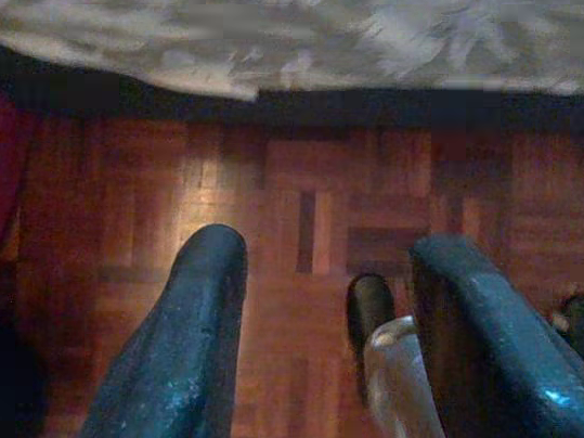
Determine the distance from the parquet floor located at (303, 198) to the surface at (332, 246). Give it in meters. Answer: 0.085
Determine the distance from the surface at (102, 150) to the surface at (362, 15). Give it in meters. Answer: 0.519
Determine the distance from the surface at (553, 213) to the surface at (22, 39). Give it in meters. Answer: 0.703
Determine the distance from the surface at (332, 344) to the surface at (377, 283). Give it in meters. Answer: 0.119
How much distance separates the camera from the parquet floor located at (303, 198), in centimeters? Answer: 67.2
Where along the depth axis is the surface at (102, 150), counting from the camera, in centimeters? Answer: 68.8
